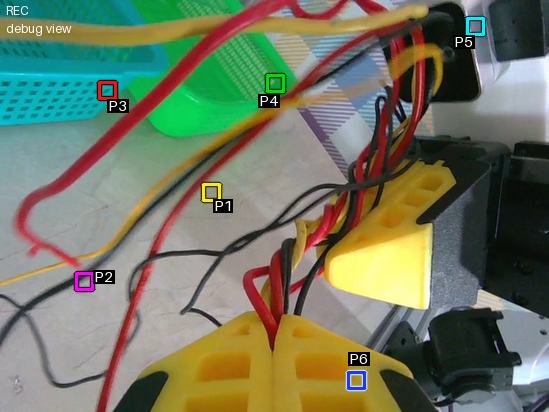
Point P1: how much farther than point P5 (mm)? 303 millimeters
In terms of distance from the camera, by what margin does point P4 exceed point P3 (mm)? 222 millimeters
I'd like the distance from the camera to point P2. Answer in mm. 277 millimeters
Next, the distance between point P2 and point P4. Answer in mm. 402 millimeters
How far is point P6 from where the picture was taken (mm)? 60 millimeters
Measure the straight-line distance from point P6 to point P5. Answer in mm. 130 millimeters
